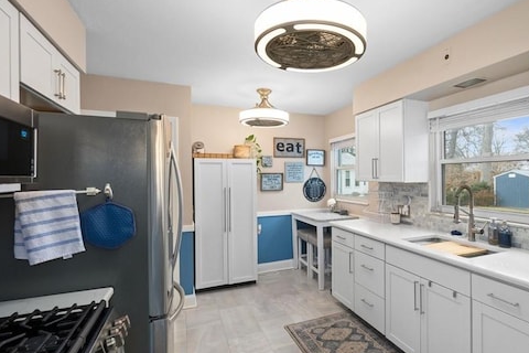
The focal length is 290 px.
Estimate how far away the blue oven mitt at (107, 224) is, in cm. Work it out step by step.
Endpoints: (80, 225), (135, 225)
Physical size ≈ 25.6 cm
Size in the image = 135 − 80 = 55 px
Distance = focal length × physical size ÷ size in the image = 290 × 25.6 ÷ 55 = 135.0 cm
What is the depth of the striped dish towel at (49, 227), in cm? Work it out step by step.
Endpoints: (44, 190), (44, 262)
Physical size ≈ 28.1 cm
Size in the image = 262 − 190 = 72 px
Distance = focal length × physical size ÷ size in the image = 290 × 28.1 ÷ 72 = 113.2 cm
